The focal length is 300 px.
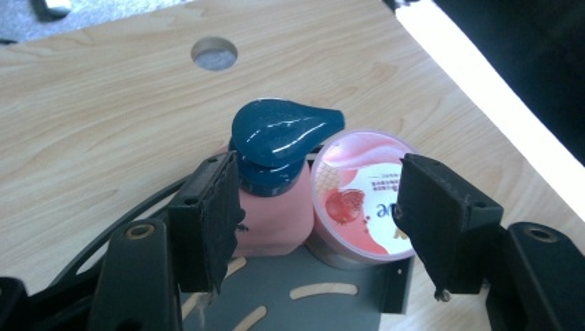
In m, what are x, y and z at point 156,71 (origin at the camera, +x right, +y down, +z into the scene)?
(-0.139, -0.097, 0.305)

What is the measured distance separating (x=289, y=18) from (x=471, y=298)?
354 mm

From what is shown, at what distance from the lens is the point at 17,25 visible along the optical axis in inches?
40.21

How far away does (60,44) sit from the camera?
30.1 cm

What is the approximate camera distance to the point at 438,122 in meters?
0.336

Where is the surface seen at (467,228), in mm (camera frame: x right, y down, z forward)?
(43, 15, 73)

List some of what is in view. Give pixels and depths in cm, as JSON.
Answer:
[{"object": "grey metal tray", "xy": [331, 304], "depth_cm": 23.7}, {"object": "pink lid", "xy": [359, 200], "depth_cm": 20.1}, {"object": "pink pump bottle", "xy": [276, 218], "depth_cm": 16.4}]

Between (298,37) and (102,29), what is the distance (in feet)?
0.701

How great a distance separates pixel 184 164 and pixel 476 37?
1.244 metres

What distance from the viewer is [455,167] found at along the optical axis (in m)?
0.314

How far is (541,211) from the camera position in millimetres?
308

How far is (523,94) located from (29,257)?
1.307 metres

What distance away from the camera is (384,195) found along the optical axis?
8.10 inches

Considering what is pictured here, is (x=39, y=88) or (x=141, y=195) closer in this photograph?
(x=141, y=195)

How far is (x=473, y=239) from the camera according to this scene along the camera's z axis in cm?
7.3

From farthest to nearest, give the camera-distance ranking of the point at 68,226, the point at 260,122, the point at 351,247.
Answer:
the point at 68,226, the point at 351,247, the point at 260,122

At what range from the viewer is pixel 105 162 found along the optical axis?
258 mm

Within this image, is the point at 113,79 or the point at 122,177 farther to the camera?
the point at 113,79
